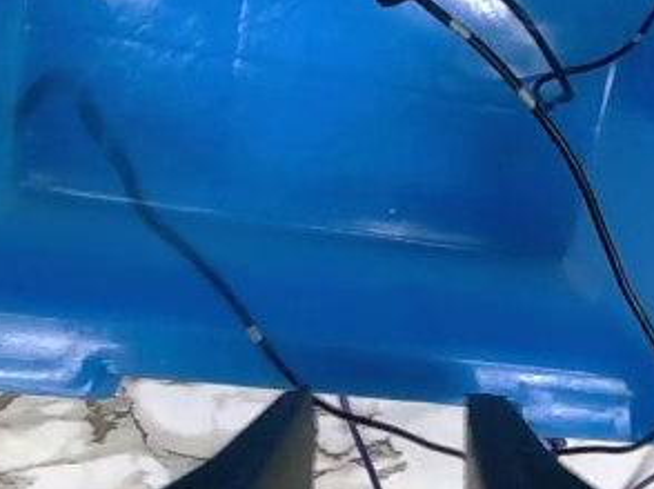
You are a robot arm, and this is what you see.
Operator: From this vantage point, how far off is the point at <643, 243>? No need to be exact.
Robot: 17cm
Operator: From this vantage point, how far off is the point at <248, 461>? No need to be exact.
Robot: 11cm
Operator: From this vantage point, how far off is the point at <472, 263>? No need to be exact.
Robot: 20cm
